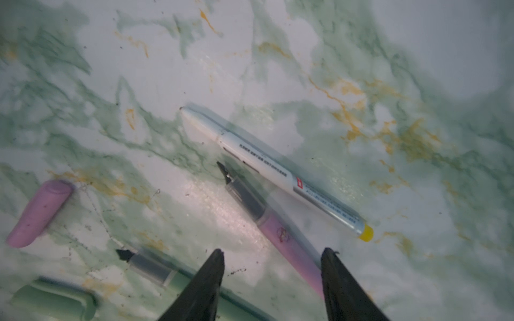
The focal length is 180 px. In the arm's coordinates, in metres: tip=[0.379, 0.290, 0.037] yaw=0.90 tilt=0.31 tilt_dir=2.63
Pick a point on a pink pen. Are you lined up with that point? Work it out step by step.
Pink pen: at (281, 230)
Spot straight below the gripper: (269, 241)
Error right in the picture ≈ 0.008 m
Error up in the picture ≈ 0.006 m
Picture right, in the arm's axes = (cos(yaw), sin(yaw)) = (cos(0.90), sin(0.90)) = (0.622, 0.783)
Picture up, in the arm's axes = (-sin(yaw), cos(yaw)) = (-0.783, 0.622)
Move = error right * picture right + error up * picture up = 0.008 * (0.622, 0.783) + 0.006 * (-0.783, 0.622) = (0.000, 0.010) m
Target = tip + move = (0.379, 0.290) + (0.000, 0.010) = (0.379, 0.300) m
Distance to move = sqrt(0.000^2 + 0.010^2) = 0.010 m
Lined up (within 0.02 m)? 0.010 < 0.02, so yes
